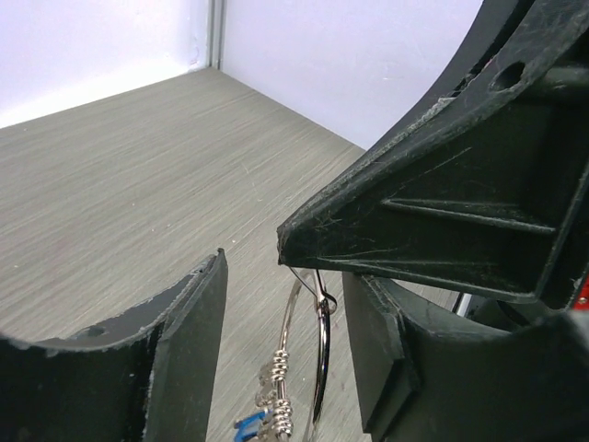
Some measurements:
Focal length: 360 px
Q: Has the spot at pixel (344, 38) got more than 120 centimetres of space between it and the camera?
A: no
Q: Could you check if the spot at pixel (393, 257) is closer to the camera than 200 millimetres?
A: yes
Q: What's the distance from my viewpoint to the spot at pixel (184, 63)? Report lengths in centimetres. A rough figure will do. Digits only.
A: 83
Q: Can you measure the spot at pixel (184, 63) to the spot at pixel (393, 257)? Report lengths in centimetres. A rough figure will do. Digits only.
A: 85
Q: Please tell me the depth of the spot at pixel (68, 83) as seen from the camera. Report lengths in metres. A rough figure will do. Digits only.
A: 0.63
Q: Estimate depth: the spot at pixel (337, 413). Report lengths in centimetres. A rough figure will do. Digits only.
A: 36
